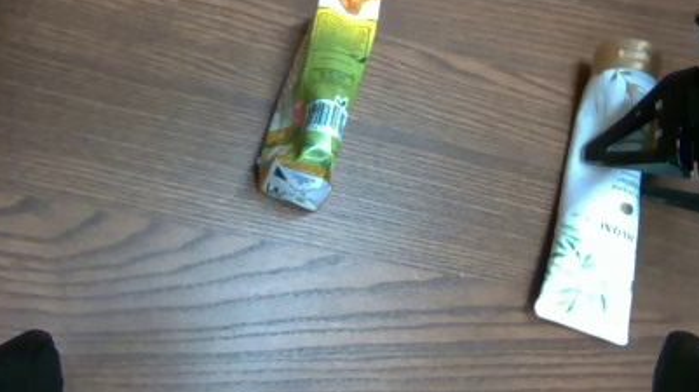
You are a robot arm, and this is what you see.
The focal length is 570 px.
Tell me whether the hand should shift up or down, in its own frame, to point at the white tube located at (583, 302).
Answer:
down
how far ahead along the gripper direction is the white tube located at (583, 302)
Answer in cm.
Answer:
22.3 cm
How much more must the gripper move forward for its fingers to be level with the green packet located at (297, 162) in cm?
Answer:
20.7 cm
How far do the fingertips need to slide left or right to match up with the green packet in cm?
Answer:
2.7 cm to the left
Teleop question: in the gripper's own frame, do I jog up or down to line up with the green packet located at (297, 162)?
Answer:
down
